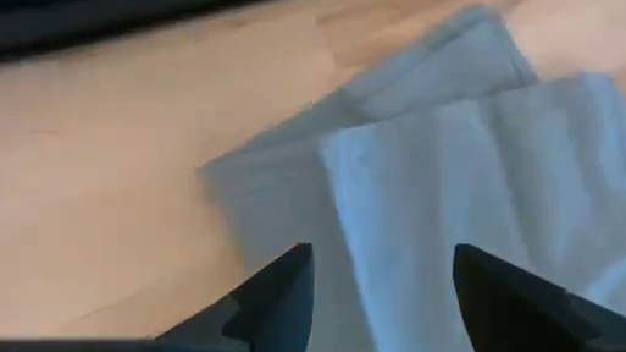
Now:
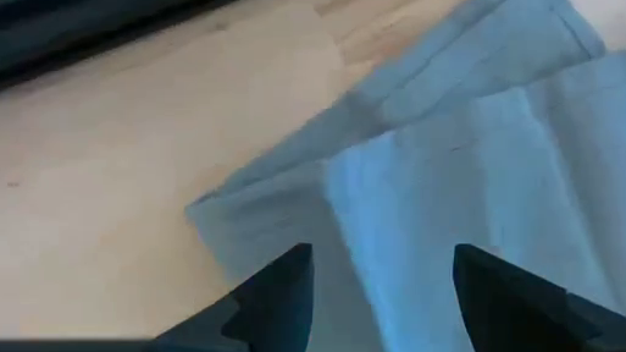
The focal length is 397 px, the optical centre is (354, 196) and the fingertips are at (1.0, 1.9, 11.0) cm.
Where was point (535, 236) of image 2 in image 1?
[478, 218]
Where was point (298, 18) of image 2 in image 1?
[302, 26]
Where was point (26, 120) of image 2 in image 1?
[62, 81]
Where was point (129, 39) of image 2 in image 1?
[161, 26]
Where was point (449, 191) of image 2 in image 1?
[415, 177]
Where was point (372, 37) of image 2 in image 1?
[359, 48]
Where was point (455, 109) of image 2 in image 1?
[423, 112]
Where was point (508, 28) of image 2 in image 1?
[467, 53]
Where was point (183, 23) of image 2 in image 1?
[209, 17]
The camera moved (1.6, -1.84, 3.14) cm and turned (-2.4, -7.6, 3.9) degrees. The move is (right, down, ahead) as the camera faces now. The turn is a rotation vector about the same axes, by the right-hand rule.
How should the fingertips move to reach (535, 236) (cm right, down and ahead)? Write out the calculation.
Same point in image 1: (478, 218)
Lens distortion: small
With the camera's turn undone = (478, 218) rotated by (2.4, 7.6, -3.9) degrees = (539, 191)
Parallax in y = 191 - 236 = -45 px
Pixels from centre = 191 - 196 = -5 px
Depth = (focal length * move down - pixels from centre * move ahead) / parallax = (397 * (-1.84) - (-5) * 3.14) / (-45) = (-730.48 - (-15.7)) / (-45) = -714.78 / (-45) = 15.9 cm
Right of the camera = (x - centre x) * depth / focal length = (535 - 354) * 15.9 / 397 = 7.2 cm
Down from the camera = (y - centre y) * depth / focal length = (236 - 196) * 15.9 / 397 = 1.6 cm
From the fingertips = (right, down, depth) - fingertips = (7.2, 1.6, 15.9) - (1.0, 1.9, 11.0) = (6.2, -0.3, 4.9) cm
Between the fingers? no
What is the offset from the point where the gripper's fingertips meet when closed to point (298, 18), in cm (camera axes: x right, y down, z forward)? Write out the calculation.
Same point in image 1: (302, 26)
Lens distortion: small
With the camera's turn undone = (302, 26) rotated by (2.4, 7.6, -3.9) degrees = (342, 10)
Parallax in x = 342 - 298 = 44 px
Pixels from centre = 342 - 354 = -12 px
Depth = (focal length * move right - pixels from centre * move ahead) / parallax = (397 * 1.6 - (-12) * 3.14) / 44 = (635.2 - (-37.68)) / 44 = 672.88 / 44 = 15.3 cm
Right of the camera = (x - centre x) * depth / focal length = (298 - 354) * 15.3 / 397 = -2.2 cm
Down from the camera = (y - centre y) * depth / focal length = (18 - 196) * 15.3 / 397 = -6.9 cm
From the fingertips = (right, down, depth) - fingertips = (-2.2, -6.9, 15.3) - (1.0, 1.9, 11.0) = (-3.2, -8.8, 4.3) cm
Between the fingers? no
